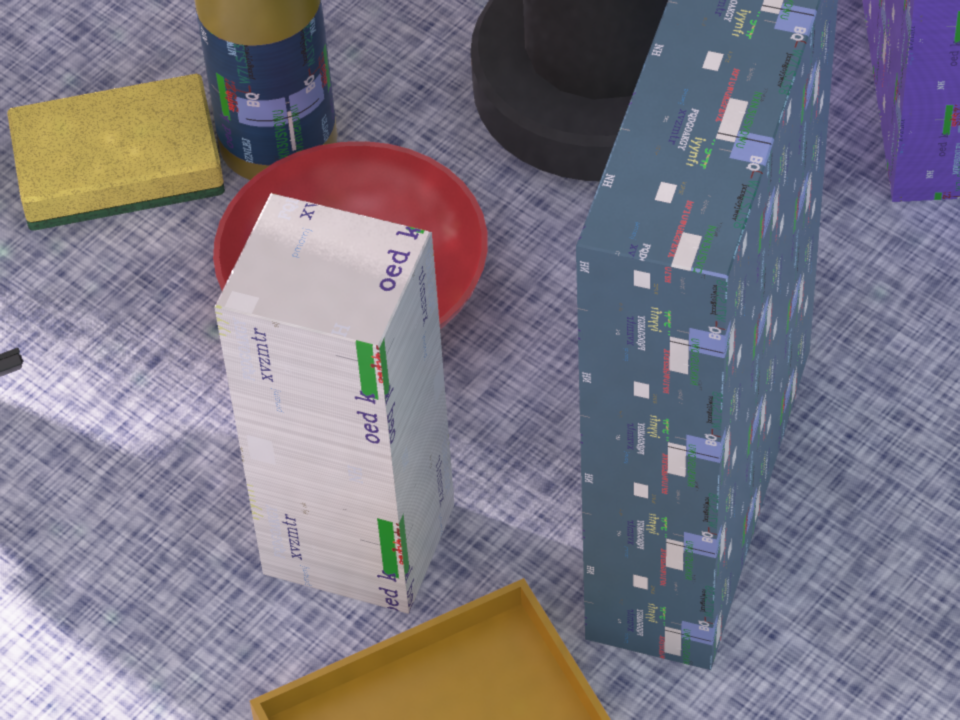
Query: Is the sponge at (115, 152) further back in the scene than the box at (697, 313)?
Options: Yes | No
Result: Yes
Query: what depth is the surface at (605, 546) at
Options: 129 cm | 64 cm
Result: 129 cm
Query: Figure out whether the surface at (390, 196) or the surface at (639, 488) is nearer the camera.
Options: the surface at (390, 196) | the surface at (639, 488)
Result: the surface at (639, 488)
